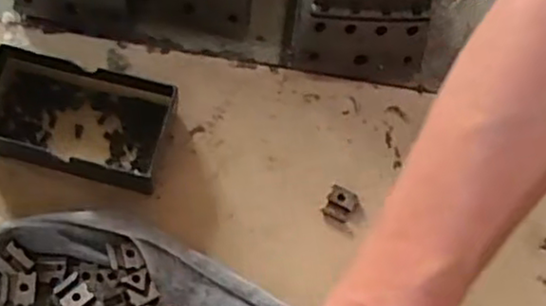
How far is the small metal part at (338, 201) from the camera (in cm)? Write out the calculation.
Opposite edges: (326, 196), (358, 211)
Actual span ~ 2.4 cm
Span in the image = sqrt((358 - 326)**2 + (211 - 196)**2) = 35 px
Focal length ~ 690 px
Depth = focal length * actual span / span in the image = 690 * 2.4 / 35 = 47.3 cm
